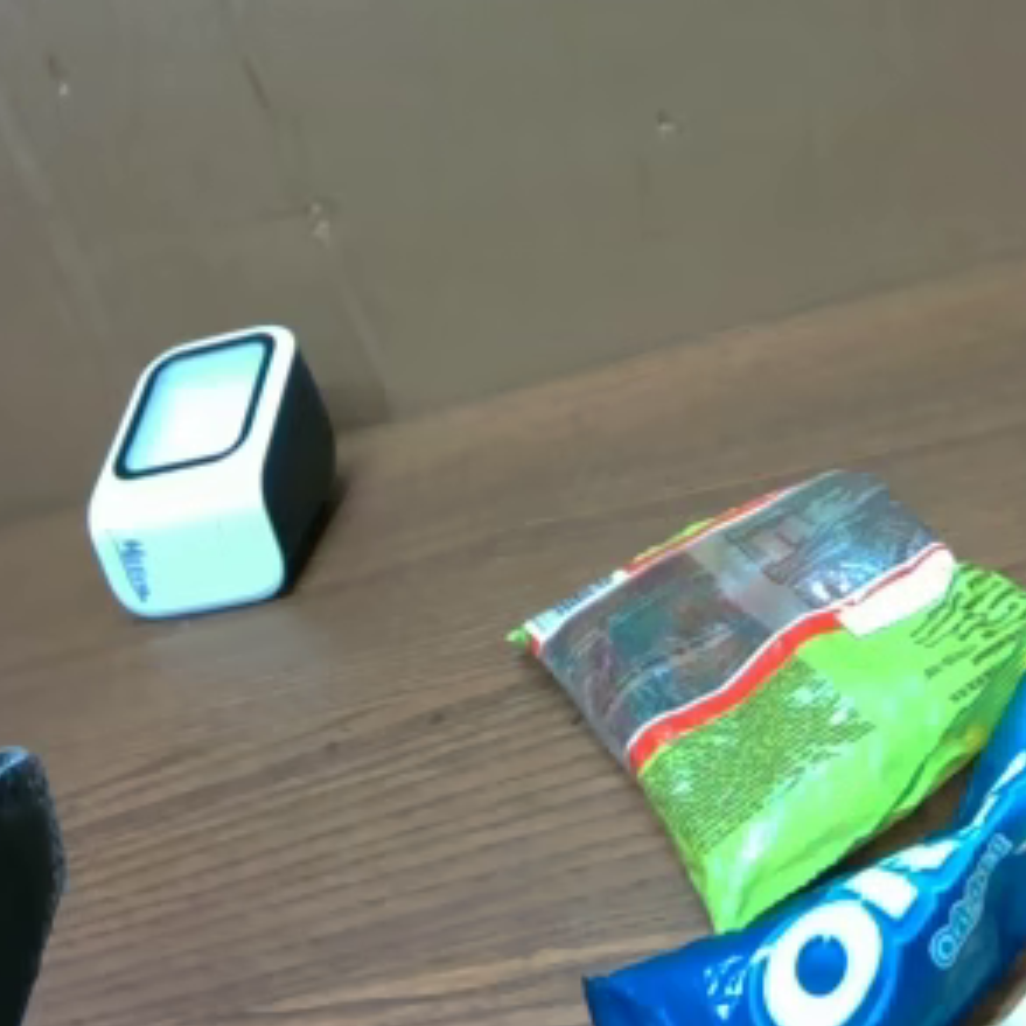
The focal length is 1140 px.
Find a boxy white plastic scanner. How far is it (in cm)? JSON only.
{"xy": [208, 502], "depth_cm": 49.5}
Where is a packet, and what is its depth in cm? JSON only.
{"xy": [793, 660], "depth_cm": 33.8}
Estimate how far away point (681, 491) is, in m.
0.492
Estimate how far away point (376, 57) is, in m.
0.573
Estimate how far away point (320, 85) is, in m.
0.579
